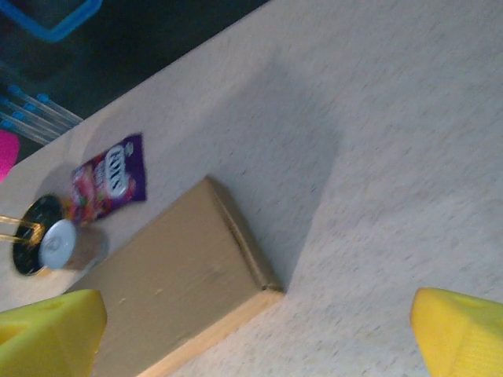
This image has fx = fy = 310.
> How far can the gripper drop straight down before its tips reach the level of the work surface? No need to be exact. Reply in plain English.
The tips are 10 inches up.
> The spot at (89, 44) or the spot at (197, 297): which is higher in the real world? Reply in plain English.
It's the spot at (89, 44).
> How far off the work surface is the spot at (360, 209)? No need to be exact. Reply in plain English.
It's 0 inches up.
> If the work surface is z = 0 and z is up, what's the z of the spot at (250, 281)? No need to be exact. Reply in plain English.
Its height is 2 inches.
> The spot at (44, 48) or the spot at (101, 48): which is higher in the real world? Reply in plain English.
It's the spot at (44, 48).
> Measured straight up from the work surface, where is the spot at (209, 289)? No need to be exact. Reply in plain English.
Its height is 2 inches.
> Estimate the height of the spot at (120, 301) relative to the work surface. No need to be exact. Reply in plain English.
It's 2 inches up.
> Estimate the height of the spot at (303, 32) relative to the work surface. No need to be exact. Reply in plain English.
Its height is 0 inches.
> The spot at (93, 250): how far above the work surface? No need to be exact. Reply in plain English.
It's 1 inch up.
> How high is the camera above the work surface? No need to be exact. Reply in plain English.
The camera is at 14 inches.
